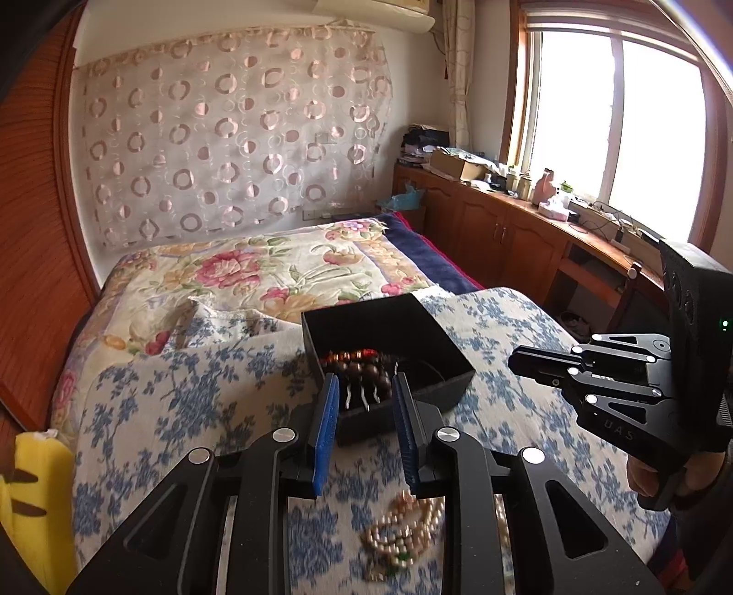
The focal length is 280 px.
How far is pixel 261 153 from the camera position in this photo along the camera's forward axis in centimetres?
160.6

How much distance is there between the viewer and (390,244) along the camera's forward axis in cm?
126.4

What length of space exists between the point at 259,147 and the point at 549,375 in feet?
6.605

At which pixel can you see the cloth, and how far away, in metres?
(183, 412), 0.228 metres

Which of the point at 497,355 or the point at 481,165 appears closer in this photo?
the point at 497,355

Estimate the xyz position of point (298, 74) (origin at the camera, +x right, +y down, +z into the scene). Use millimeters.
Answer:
(-457, -1591, 1350)

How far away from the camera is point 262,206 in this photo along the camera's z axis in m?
1.833

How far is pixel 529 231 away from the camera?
120.7 centimetres

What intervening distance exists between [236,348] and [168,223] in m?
1.864

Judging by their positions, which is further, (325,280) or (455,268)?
(455,268)

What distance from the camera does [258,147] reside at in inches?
61.86

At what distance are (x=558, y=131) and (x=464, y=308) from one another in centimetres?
183.6

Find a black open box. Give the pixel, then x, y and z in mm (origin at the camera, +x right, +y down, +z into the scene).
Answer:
(451, 353), at (82, 40, 260)

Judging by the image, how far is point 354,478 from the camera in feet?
0.666

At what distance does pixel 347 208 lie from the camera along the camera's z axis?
2.099m

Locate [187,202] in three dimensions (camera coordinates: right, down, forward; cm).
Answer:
(-122.2, -74.2, 154.5)

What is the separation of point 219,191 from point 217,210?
0.142 metres

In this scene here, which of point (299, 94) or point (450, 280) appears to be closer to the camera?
point (450, 280)

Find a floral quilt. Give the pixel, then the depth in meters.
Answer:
(257,270), 1.013 meters

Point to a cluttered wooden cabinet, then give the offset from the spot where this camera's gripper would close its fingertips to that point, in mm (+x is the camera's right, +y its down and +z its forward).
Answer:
[504,219], offset (747, -529, 1205)

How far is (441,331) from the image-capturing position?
10.78 inches

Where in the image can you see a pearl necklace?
[408,531]
